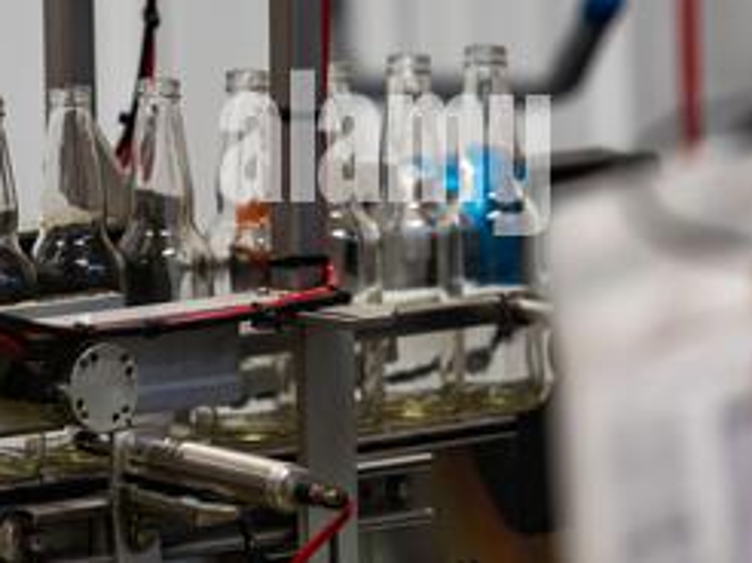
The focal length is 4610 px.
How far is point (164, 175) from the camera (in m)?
2.919
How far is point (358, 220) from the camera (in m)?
3.004
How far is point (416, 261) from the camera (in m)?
3.033
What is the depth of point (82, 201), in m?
2.887
